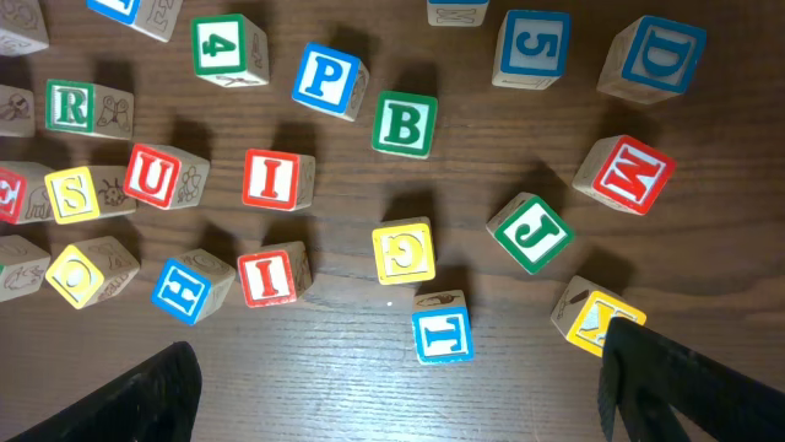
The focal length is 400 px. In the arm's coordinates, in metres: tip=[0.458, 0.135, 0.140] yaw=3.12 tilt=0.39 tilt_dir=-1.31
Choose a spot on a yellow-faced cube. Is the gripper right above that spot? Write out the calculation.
Yellow-faced cube: pixel (401, 237)
Going straight down, the gripper lands at: (414, 273)
Error right in the picture ≈ -0.006 m
Error up in the picture ≈ 0.019 m
Picture right, in the arm's axes = (cos(yaw), sin(yaw)) = (cos(3.12), sin(3.12)) = (-1.000, 0.022)
Picture up, in the arm's axes = (-sin(yaw), cos(yaw)) = (-0.022, -1.000)
Move = error right × picture right + error up × picture up = -0.006 × (-1.000, 0.022) + 0.019 × (-0.022, -1.000) = (0.006, -0.019) m
Goal = tip + move = (0.458, 0.135) + (0.006, -0.019) = (0.464, 0.116) m
Distance to move = √(0.006² + (-0.019)²) = 0.01992 m
Lined up (within 0.02 m)? 0.01992 < 0.02, so yes
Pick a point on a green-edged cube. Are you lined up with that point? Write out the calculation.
Green-edged cube: pixel (405, 124)
Going straight down, the gripper lands at: (414, 273)
Error right in the picture ≈ -0.005 m
Error up in the picture ≈ 0.077 m
Picture right, in the arm's axes = (cos(yaw), sin(yaw)) = (cos(3.12), sin(3.12)) = (-1.000, 0.022)
Picture up, in the arm's axes = (-sin(yaw), cos(yaw)) = (-0.022, -1.000)
Move = error right × picture right + error up × picture up = -0.005 × (-1.000, 0.022) + 0.077 × (-0.022, -1.000) = (0.003, -0.077) m
Goal = tip + move = (0.458, 0.135) + (0.003, -0.077) = (0.461, 0.058) m
Distance to move = √(0.003² + (-0.077)²) = 0.077 m
Lined up (within 0.02 m)? 0.077 ≥ 0.02, so no
